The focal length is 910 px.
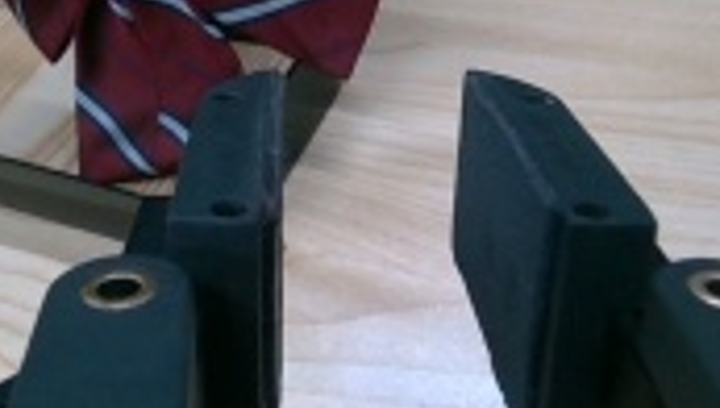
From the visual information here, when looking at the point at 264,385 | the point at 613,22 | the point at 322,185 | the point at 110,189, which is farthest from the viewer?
the point at 613,22

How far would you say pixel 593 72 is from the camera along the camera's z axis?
0.298m

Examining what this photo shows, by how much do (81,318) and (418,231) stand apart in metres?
0.207

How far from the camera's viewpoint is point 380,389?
0.240m

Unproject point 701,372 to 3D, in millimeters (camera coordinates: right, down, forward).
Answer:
(23, 11, 65)

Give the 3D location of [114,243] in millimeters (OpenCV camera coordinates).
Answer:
(-79, 12, 289)

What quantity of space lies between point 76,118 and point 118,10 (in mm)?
40

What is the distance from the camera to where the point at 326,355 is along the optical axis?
9.84 inches

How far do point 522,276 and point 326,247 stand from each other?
19.1cm

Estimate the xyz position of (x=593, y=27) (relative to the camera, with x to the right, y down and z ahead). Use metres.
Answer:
(0.080, -0.061, 0.313)

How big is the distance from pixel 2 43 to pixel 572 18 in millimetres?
227

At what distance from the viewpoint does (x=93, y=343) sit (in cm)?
6.5

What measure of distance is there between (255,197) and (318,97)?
225 mm

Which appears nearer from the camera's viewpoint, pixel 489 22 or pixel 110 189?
pixel 110 189

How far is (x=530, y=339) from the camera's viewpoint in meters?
0.082

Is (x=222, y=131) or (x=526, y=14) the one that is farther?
(x=526, y=14)

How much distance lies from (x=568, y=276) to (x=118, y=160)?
0.758 ft

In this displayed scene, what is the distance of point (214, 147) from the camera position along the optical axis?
0.086 m

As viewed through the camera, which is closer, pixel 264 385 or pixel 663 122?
pixel 264 385

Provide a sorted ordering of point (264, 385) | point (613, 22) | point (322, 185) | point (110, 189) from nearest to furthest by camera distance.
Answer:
point (264, 385) < point (110, 189) < point (322, 185) < point (613, 22)

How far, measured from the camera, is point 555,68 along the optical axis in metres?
0.302

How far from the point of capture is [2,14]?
37.5cm

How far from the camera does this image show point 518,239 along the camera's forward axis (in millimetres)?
85
